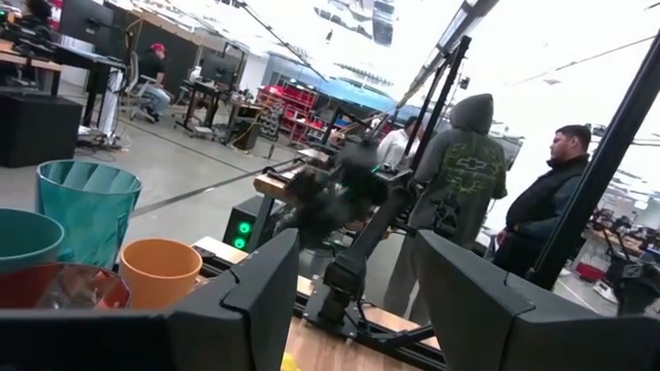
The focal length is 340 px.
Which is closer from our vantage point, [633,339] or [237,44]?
[633,339]

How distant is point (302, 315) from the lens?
2.464 feet

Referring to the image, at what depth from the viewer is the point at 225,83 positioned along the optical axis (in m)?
5.549

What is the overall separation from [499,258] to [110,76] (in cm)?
433.2

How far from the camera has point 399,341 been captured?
73.7 centimetres

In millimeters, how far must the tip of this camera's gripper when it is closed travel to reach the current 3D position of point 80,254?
339

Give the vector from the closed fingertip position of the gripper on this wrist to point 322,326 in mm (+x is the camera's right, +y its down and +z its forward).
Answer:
(-32, 288, 629)

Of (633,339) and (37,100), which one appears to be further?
(37,100)

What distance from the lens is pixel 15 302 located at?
249 mm

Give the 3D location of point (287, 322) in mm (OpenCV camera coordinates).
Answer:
(-12, 36, 90)

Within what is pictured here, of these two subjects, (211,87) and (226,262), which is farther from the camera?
(211,87)

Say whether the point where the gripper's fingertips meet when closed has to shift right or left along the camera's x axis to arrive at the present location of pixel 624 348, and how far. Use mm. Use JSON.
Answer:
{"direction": "right", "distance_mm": 23}

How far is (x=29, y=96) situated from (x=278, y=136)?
3.431 meters

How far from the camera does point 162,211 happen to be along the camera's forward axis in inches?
117.33

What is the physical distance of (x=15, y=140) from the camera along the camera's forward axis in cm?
269.5

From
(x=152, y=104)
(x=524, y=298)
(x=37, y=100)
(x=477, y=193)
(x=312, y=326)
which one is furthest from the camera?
(x=152, y=104)

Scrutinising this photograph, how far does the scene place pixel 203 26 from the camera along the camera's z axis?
212.77 inches

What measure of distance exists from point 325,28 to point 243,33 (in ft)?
4.472

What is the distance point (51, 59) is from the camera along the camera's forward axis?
335.9 cm

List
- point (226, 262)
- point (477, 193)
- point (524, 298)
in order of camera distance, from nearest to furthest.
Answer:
point (524, 298) < point (226, 262) < point (477, 193)

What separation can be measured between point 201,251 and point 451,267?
0.867 metres

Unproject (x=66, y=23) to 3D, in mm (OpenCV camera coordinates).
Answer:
(-2766, -1717, 3436)

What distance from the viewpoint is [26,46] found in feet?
10.433

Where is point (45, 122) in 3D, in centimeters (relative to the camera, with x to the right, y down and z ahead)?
(-249.0, -57.3, 286.8)

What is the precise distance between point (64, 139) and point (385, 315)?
3.528m

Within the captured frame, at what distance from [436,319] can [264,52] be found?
6.048m

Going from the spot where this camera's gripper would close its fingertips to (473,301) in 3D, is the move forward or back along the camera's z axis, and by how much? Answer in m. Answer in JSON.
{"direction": "back", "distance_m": 0.040}
